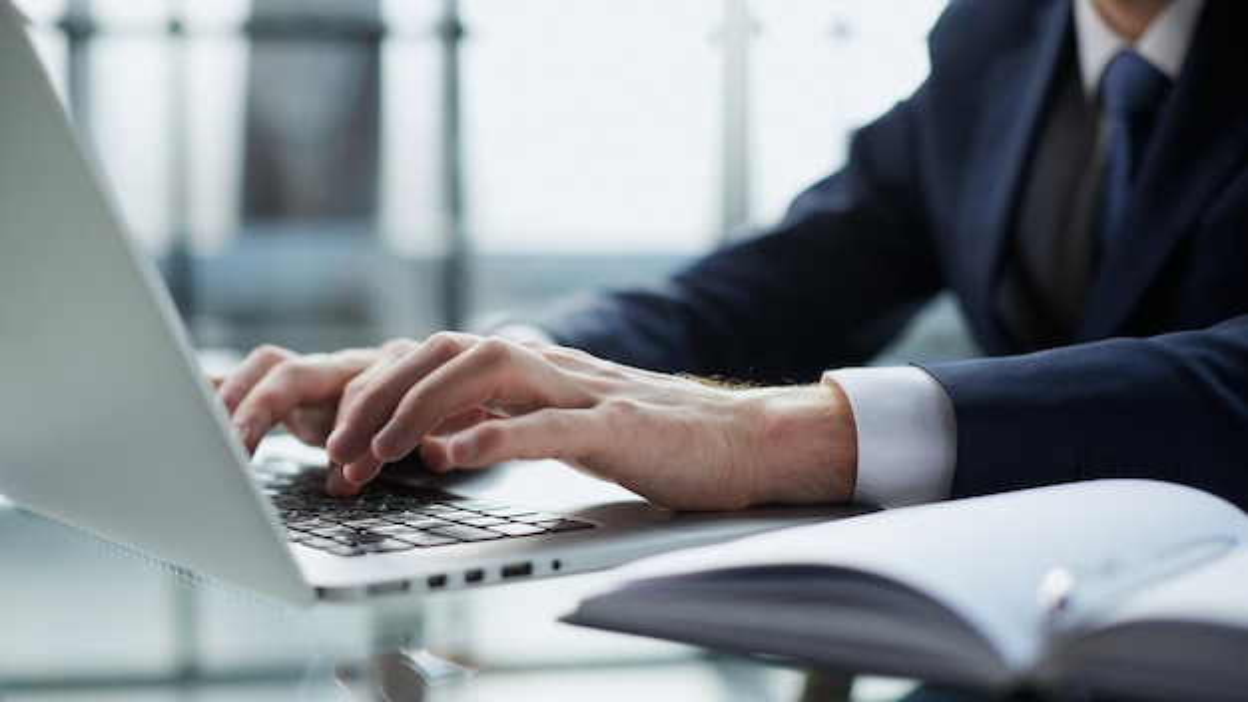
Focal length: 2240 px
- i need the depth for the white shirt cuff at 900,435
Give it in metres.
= 0.965
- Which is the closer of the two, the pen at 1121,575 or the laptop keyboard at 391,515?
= pen
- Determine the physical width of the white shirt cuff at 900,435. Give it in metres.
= 0.061
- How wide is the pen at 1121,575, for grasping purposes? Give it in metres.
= 0.011
